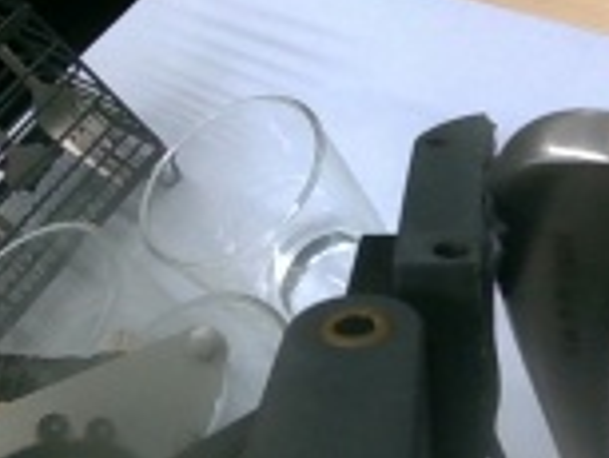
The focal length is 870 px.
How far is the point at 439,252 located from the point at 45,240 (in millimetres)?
293

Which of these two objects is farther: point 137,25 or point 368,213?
point 137,25

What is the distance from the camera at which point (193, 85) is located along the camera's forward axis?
0.50 meters

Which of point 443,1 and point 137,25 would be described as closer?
point 443,1

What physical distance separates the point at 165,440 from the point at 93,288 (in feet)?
0.71

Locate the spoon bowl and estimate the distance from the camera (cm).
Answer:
[579,165], 8.9 cm

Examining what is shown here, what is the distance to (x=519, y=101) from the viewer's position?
0.38 m

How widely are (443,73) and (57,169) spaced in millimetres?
192

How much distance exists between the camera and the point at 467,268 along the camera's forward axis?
0.08 m

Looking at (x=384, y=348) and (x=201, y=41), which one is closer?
(x=384, y=348)

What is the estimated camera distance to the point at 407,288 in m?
0.08

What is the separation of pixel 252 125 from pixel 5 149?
12.8cm

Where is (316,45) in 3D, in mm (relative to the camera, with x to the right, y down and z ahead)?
(7, -100, 471)

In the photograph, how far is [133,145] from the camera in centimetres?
45.1

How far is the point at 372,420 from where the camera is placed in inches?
2.49

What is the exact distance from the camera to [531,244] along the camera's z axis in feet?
0.32

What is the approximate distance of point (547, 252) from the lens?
0.10m

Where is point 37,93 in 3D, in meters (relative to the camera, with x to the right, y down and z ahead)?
(-0.122, -0.065, 0.435)
